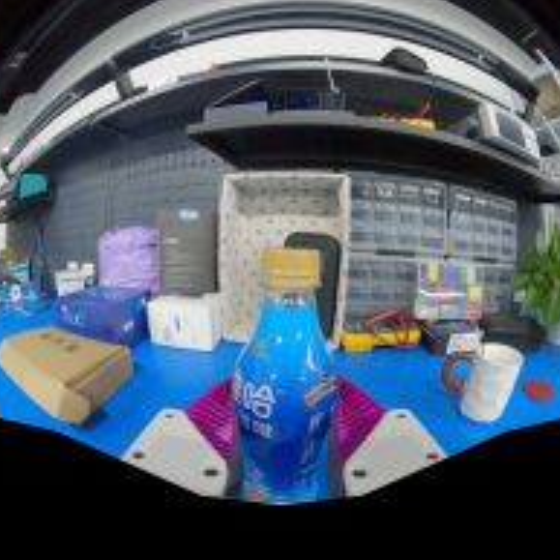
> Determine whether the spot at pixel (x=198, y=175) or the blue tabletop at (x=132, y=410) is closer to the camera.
The blue tabletop at (x=132, y=410)
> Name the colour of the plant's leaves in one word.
Green
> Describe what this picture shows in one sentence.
A gripper with purple fingers holds a blue bottle with a gold cap above a blue workbench, with boxes, a white mug, a plant and storage drawers around it.
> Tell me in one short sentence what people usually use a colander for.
People usually use a colander to drain water from food such as pasta.
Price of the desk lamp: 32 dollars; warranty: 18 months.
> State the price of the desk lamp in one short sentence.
The desk lamp costs 32 dollars.
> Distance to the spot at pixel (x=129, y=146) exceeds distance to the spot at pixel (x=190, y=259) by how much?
0.204 m
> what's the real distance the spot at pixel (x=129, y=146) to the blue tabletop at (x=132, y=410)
0.940 m
